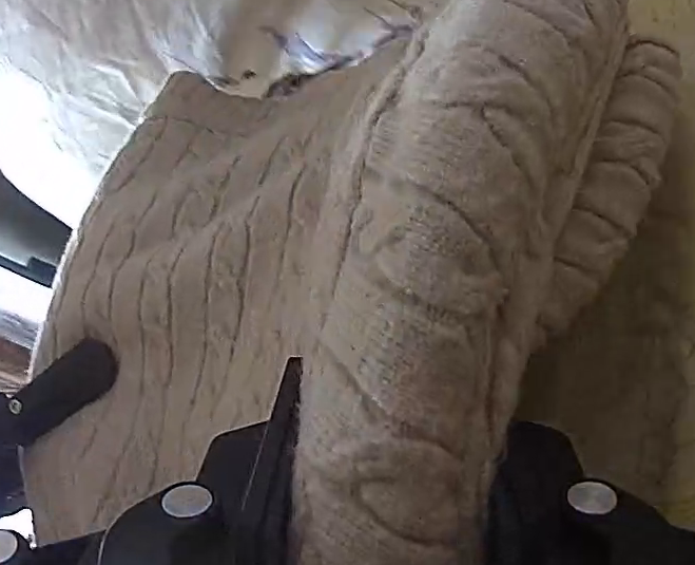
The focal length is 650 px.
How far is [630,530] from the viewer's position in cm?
6.8

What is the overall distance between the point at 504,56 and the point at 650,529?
0.229 ft

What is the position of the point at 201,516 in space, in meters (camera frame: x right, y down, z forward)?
(-0.018, 0.030, 0.077)

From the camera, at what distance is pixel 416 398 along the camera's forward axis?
0.262 feet

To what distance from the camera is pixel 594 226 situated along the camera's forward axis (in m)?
0.106

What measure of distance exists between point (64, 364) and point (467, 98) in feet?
0.554

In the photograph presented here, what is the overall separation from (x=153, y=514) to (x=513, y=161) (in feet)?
0.225

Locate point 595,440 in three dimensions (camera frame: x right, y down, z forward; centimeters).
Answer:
(5.1, 3.4, 12.6)

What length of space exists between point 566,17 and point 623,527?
7.7 cm

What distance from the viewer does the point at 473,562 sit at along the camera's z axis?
77mm

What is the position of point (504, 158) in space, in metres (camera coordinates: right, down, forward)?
(0.022, -0.017, 0.088)

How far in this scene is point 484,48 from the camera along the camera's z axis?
3.70 inches

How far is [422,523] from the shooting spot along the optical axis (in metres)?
0.076

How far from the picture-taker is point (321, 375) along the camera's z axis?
3.61 inches

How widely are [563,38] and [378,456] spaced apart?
0.069m

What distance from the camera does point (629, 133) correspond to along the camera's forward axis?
0.352 feet

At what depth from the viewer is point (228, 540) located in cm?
7.8

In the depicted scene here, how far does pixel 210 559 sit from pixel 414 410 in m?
0.032
